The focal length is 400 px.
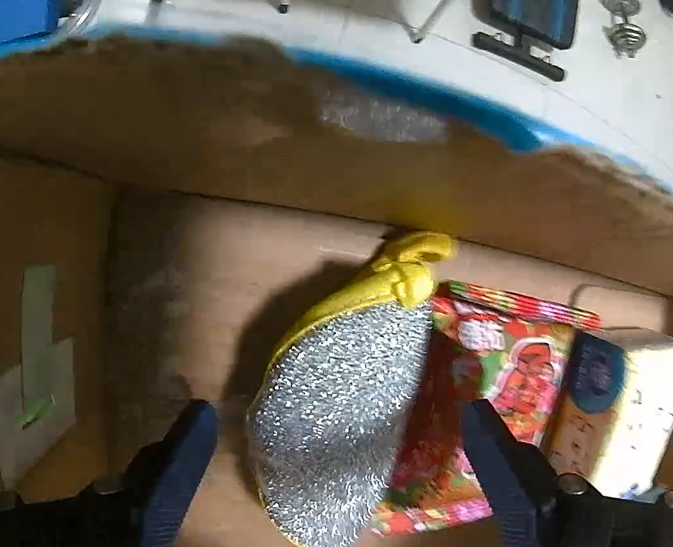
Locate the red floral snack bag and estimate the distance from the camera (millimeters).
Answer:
(488, 374), 150 millimeters

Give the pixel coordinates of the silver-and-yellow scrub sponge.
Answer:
(340, 407)

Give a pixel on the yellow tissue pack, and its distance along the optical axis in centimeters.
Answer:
(623,399), 12.8 centimeters

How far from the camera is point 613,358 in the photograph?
0.136 meters

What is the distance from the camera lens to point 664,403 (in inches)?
5.63

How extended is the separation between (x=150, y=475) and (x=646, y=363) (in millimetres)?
194

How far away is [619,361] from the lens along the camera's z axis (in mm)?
133

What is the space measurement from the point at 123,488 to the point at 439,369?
123 millimetres

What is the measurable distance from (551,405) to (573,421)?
0.015 m

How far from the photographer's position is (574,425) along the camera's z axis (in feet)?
0.481

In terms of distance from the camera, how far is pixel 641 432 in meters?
0.136

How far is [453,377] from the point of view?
152 mm

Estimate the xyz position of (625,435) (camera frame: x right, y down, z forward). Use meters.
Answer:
(0.130, 0.070, 0.131)

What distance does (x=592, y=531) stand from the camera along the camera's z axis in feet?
0.190

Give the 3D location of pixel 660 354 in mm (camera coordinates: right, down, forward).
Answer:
(157, 37, 140)

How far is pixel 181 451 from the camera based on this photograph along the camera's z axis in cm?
9.3
